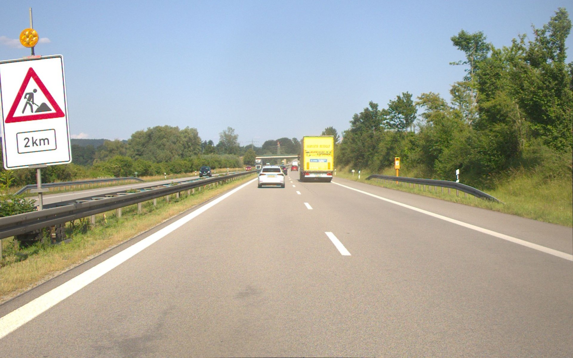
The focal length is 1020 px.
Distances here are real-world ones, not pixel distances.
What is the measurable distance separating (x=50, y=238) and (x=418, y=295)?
27.2 feet

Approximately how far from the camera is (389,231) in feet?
74.0

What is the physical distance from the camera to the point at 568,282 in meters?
13.2

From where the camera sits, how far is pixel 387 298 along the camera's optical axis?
11504 mm

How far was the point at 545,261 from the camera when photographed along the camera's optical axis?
52.5ft

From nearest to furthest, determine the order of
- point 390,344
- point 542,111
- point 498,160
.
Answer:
point 390,344, point 542,111, point 498,160

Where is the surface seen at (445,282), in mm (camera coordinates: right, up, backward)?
(2046, -1359, -13010)

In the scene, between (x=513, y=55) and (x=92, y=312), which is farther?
(x=513, y=55)

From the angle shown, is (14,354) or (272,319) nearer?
(14,354)

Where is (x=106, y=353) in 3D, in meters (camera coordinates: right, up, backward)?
(-1.40, -1.39, -8.03)

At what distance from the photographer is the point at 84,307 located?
34.8 feet

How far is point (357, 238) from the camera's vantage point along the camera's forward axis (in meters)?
20.2

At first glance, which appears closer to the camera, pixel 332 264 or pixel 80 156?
pixel 332 264

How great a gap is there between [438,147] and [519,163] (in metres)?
26.9

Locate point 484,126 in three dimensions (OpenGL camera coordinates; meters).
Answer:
(11.94, 2.89, -61.05)

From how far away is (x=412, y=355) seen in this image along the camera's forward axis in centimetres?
811

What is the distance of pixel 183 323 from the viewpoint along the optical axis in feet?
31.6

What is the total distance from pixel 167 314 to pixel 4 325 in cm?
158

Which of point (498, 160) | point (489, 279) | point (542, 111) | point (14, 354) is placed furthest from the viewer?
point (498, 160)

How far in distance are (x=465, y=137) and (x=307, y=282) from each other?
5873 centimetres

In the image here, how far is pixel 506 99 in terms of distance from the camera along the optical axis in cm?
5477

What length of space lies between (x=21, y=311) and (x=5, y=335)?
1397 millimetres

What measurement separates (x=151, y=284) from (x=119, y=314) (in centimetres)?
255
